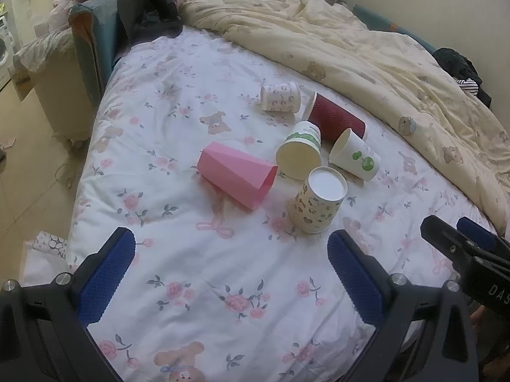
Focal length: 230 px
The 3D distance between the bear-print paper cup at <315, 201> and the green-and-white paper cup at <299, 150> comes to 3.6 inches.
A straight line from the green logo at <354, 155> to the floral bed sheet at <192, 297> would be 12.4 inches long.
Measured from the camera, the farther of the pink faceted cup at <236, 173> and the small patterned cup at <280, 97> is the small patterned cup.
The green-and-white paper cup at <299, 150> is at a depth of 12.5 inches.
